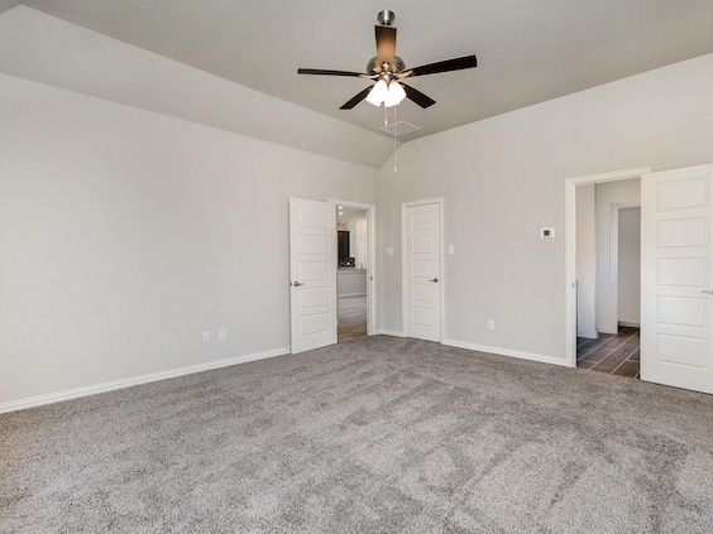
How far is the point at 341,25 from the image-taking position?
9.05ft

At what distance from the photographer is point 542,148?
4.28 meters

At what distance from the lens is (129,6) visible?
257cm

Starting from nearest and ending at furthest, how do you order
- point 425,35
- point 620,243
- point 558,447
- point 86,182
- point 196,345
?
1. point 558,447
2. point 425,35
3. point 86,182
4. point 196,345
5. point 620,243

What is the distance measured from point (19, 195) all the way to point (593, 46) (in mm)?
5163

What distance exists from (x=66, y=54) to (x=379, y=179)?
14.0ft

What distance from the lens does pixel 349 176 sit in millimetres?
5723

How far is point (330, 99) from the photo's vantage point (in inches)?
161

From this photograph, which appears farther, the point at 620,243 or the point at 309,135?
the point at 620,243

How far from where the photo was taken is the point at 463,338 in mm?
5076

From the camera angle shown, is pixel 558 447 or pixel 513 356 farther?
pixel 513 356

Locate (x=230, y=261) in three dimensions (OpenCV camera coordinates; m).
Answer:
(-1.56, -0.06, 4.43)

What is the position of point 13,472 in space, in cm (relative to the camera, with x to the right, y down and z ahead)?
(-210, 127, 221)

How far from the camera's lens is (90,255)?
3472 mm

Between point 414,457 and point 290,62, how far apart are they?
3455 millimetres

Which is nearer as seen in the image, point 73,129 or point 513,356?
point 73,129

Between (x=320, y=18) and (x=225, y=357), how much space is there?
369 cm

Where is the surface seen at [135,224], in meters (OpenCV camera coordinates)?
(-2.30, -0.45, 3.73)

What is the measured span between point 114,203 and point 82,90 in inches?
41.5

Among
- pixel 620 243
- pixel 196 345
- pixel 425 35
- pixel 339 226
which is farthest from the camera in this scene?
pixel 339 226

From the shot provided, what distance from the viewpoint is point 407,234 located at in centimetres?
579

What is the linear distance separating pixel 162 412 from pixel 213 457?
3.33 ft

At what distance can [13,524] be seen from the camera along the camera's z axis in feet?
5.81
